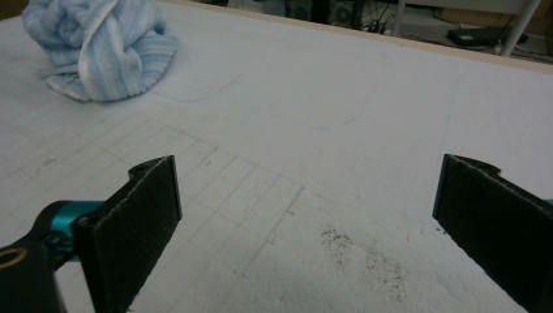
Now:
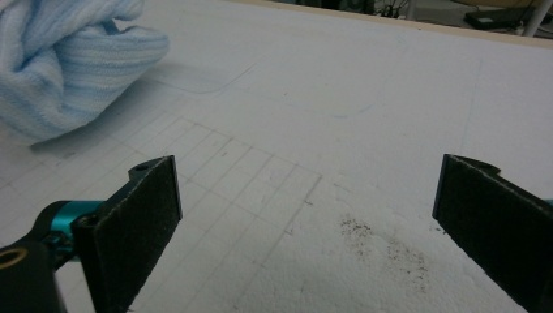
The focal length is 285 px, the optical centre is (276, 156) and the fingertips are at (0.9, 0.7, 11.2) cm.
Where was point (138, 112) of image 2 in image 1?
[123, 119]
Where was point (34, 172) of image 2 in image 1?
[12, 179]
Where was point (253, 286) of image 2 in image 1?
[233, 295]
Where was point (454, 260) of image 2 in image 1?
[429, 269]
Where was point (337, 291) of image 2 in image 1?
[315, 300]
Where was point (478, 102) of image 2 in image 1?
[454, 117]
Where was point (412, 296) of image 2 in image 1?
[388, 305]
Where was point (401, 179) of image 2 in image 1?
[380, 190]
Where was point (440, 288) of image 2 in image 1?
[415, 297]
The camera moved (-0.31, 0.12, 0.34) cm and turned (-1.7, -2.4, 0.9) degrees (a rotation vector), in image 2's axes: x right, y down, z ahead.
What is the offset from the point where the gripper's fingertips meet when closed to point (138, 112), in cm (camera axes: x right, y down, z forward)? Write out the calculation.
Same point in image 1: (123, 119)
Lens distortion: small
Without the rotation = (123, 119) rotated by (1.7, 2.4, -0.9) degrees = (137, 114)
Shift in y = 114 - 112 = 2 px, too small to triangulate
Depth by eye ~ 25.8 cm
Right of the camera = (x - centre x) * depth / focal length = (138 - 276) * 25.8 / 285 = -12.5 cm
Down from the camera = (y - centre y) * depth / focal length = (112 - 156) * 25.8 / 285 = -4.0 cm
Offset = (right, down, depth) - fingertips = (-12.5, -4.0, 25.8) - (0.9, 0.7, 11.2) = (-13.4, -4.7, 14.6) cm
Between the fingers? no
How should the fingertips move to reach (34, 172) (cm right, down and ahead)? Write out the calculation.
Same point in image 1: (12, 179)
Lens distortion: small
Without the rotation = (12, 179) rotated by (1.7, 2.4, -0.9) degrees = (34, 174)
Shift in y = 174 - 172 = 2 px, too small to triangulate
Depth by eye ~ 21.3 cm
Right of the camera ~ -18.3 cm
Down from the camera ~ 1.3 cm
Offset = (right, down, depth) - fingertips = (-18.3, 1.3, 21.3) - (0.9, 0.7, 11.2) = (-19.2, 0.6, 10.1) cm
Between the fingers? no
